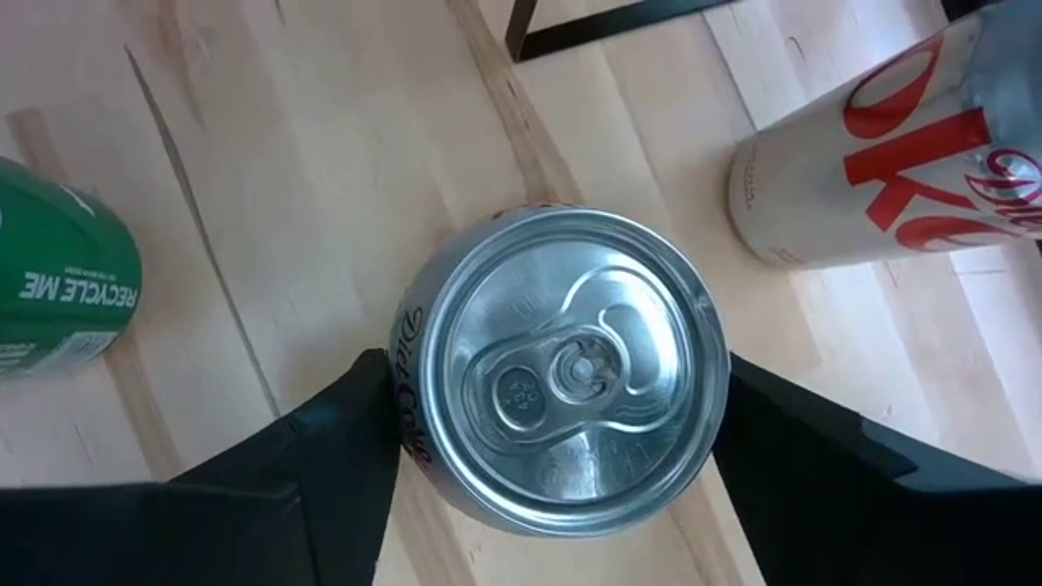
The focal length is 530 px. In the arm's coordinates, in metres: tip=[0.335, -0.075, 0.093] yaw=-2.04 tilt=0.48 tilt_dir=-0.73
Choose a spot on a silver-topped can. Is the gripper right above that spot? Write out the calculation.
Silver-topped can: pixel (560, 391)
Going straight down, the gripper lands at: (570, 378)
Gap right in the picture ≈ -0.006 m
Gap up in the picture ≈ -0.001 m
Picture right, in the arm's axes = (cos(yaw), sin(yaw)) = (cos(-2.04), sin(-2.04)) = (-0.452, -0.892)
Picture up, in the arm's axes = (-sin(yaw), cos(yaw)) = (0.892, -0.452)
Move = gap right × picture right + gap up × picture up = -0.006 × (-0.452, -0.892) + (-0.001) × (0.892, -0.452) = (0.002, 0.006) m
Goal = tip + move = (0.335, -0.075) + (0.002, 0.006) = (0.337, -0.069) m
Length of the move = √(0.002² + 0.006²) = 0.006 m
Lined up (within 0.02 m)? 0.006 < 0.02, so yes
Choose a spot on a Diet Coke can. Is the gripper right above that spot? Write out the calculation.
Diet Coke can: pixel (862, 155)
Going straight down, the gripper lands at: (570, 378)
Gap right in the picture ≈ 0.097 m
Gap up in the picture ≈ 0.064 m
Picture right, in the arm's axes = (cos(yaw), sin(yaw)) = (cos(-2.04), sin(-2.04)) = (-0.452, -0.892)
Picture up, in the arm's axes = (-sin(yaw), cos(yaw)) = (0.892, -0.452)
Move = gap right × picture right + gap up × picture up = 0.097 × (-0.452, -0.892) + 0.064 × (0.892, -0.452) = (0.013, -0.115) m
Goal = tip + move = (0.335, -0.075) + (0.013, -0.115) = (0.348, -0.190) m
Length of the move = √(0.013² + (-0.115)²) = 0.116 m
Lined up (within 0.02 m)? 0.116 ≥ 0.02, so no
